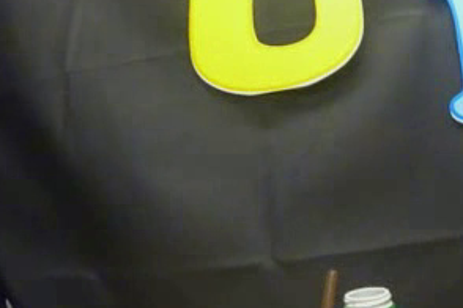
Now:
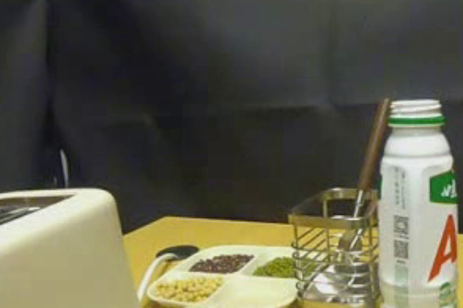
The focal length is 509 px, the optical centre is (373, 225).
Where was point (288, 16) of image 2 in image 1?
[221, 168]
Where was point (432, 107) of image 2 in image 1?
[381, 296]
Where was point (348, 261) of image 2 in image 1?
out of view
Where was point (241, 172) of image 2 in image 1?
out of view
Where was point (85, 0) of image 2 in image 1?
[19, 144]
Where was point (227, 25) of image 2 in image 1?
[162, 177]
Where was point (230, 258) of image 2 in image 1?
out of view
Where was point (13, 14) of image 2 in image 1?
out of view
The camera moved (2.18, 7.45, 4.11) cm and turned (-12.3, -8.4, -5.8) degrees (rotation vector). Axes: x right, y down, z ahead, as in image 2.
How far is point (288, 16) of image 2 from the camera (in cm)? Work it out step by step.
Same point in image 1: (221, 168)
Lens distortion: too large to triangulate
Depth ≈ 65.2 cm
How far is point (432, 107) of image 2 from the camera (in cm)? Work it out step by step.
Same point in image 1: (381, 296)
Lens distortion: too large to triangulate
Depth ≈ 34.3 cm
